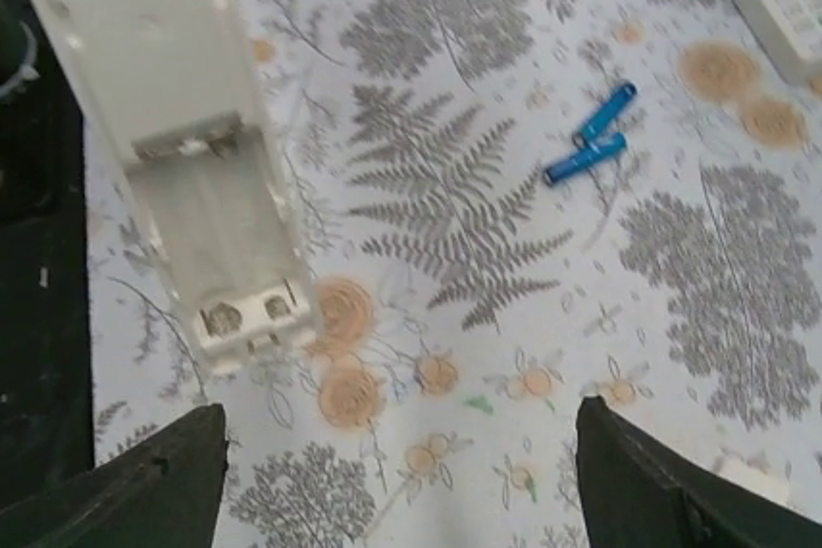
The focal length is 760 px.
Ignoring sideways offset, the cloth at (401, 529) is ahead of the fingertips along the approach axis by 53 millimetres.
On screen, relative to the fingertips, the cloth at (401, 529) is lower.
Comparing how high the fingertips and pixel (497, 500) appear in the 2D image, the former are higher.
